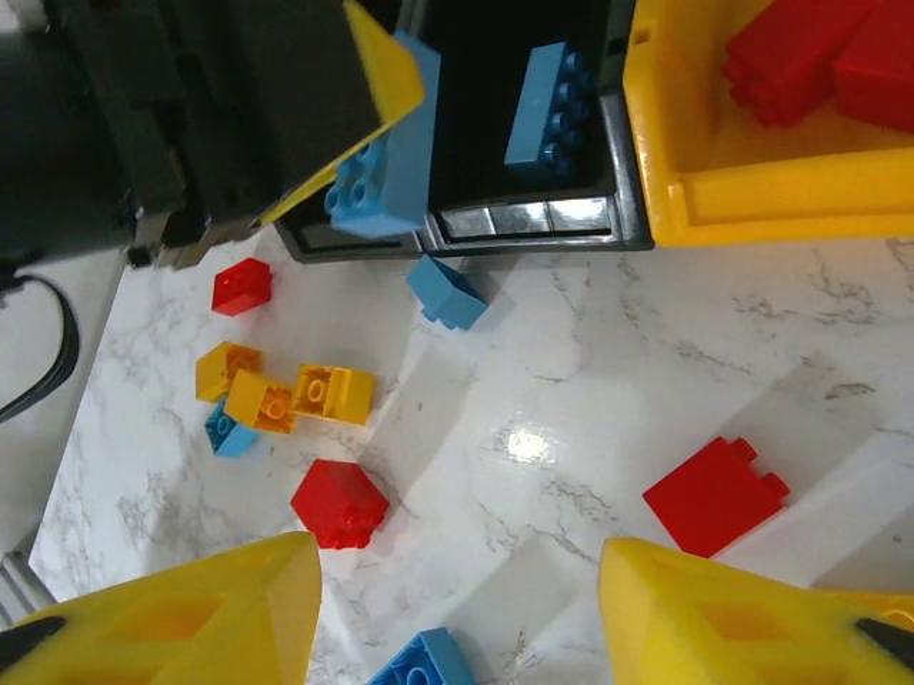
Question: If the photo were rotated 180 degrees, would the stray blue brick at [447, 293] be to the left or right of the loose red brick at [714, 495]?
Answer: Right.

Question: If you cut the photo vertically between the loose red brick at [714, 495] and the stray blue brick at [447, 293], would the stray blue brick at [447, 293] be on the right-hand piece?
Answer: No.

